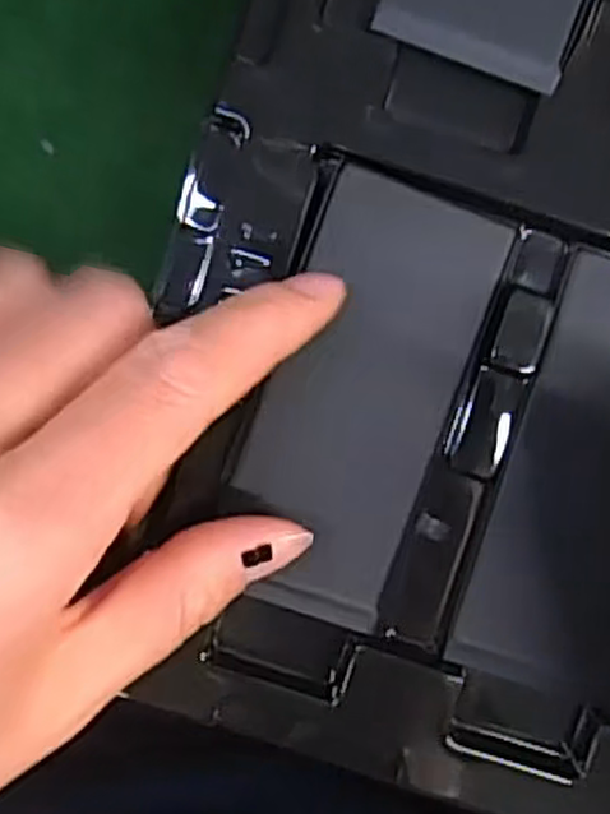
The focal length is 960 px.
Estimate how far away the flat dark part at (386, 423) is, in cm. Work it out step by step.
Edges: (428, 196), (284, 605)
True size ≈ 9.9 cm
Apparent size = sqrt((428 - 284)^2 + (605 - 196)^2) = 434 px
Distance = focal length * true size / apparent size = 960 * 9.9 / 434 = 21.9 cm
